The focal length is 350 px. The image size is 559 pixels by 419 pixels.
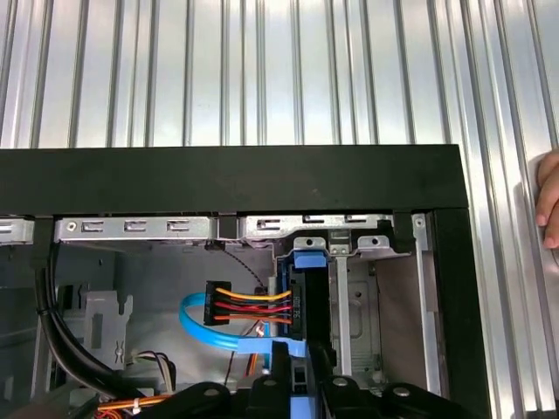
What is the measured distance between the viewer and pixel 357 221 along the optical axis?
0.181 meters

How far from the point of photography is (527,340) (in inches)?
13.31

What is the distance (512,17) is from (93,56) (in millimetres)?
484

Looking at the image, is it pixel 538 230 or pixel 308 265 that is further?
pixel 538 230

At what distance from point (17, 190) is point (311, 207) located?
0.495 feet

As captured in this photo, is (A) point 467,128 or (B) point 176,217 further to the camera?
(A) point 467,128

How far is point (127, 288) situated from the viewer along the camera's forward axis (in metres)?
0.336

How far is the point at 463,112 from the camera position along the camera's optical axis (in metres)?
0.380

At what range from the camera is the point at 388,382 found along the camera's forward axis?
30.5cm

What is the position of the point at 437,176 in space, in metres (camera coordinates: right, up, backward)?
(0.083, 0.019, -0.181)

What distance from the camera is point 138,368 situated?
318 mm

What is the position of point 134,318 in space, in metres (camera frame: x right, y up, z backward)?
(-0.141, -0.101, -0.331)

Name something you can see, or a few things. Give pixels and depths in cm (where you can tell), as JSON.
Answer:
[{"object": "disk", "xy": [312, 289], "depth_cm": 18.8}, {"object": "flat blue cable", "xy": [203, 330]}]

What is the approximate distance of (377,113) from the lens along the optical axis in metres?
0.378

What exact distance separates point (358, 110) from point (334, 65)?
6.0 cm

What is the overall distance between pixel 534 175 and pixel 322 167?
1.032 feet

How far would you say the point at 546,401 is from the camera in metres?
0.327

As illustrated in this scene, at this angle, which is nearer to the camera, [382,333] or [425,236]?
[425,236]
